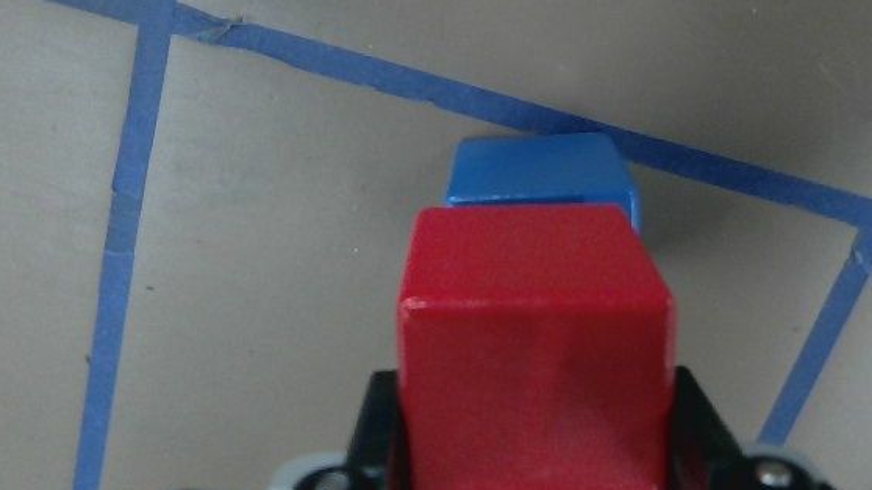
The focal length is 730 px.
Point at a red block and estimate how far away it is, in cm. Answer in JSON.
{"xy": [536, 309], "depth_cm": 12.7}
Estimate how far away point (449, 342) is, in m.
0.129
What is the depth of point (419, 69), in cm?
22.4
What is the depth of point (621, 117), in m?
0.226
